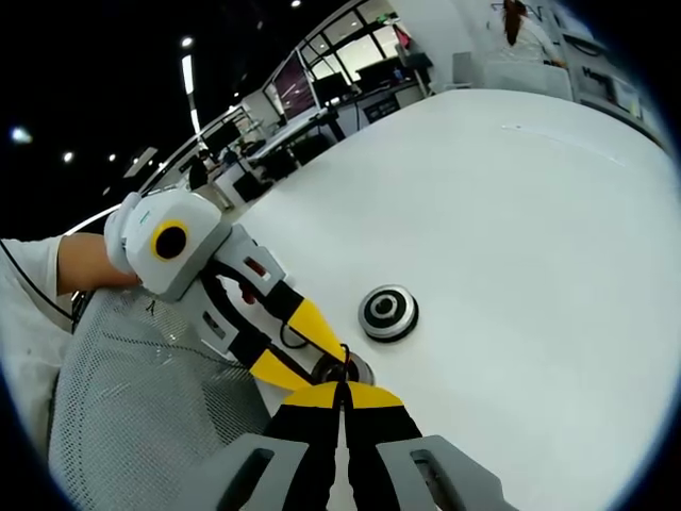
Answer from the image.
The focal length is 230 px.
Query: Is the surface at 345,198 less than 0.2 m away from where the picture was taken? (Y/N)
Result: N.
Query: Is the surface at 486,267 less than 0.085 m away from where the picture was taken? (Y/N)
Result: N.
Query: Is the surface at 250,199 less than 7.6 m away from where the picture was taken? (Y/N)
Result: Y.
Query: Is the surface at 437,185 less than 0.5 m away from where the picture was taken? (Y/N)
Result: Y.
